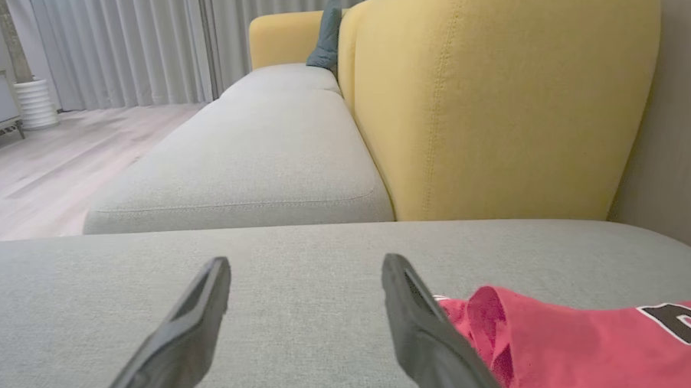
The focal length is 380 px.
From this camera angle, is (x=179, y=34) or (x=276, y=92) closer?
(x=276, y=92)

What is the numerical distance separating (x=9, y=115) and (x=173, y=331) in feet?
11.145

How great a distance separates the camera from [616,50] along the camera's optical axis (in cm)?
51.4

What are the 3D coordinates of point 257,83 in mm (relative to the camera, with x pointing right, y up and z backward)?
(-430, 538, -1870)

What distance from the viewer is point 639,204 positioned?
57.7cm

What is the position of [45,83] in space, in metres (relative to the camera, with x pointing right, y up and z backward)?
(-2.419, 0.915, -2.861)

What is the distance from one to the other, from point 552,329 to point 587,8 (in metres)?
0.430

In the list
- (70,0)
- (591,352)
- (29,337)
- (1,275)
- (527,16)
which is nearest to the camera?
(591,352)

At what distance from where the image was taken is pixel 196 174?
68.1 centimetres

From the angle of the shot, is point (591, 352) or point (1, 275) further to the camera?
point (1, 275)

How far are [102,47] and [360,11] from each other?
9.825 feet

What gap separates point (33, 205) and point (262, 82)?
1.178m

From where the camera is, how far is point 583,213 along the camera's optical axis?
1.972 ft

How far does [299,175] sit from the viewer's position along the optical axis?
0.676m

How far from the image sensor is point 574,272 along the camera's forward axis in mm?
364

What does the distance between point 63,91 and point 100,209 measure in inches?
152.42

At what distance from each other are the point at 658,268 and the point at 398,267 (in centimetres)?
40.1

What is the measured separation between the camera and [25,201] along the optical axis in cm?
148.3

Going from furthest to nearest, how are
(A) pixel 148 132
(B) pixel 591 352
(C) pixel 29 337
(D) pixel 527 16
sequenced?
(A) pixel 148 132 → (D) pixel 527 16 → (C) pixel 29 337 → (B) pixel 591 352

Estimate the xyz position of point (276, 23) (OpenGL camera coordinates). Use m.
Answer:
(-0.475, 1.161, -2.674)

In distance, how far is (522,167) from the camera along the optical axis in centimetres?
56.2

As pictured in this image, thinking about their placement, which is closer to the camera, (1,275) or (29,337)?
(29,337)

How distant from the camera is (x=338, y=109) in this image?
1237mm
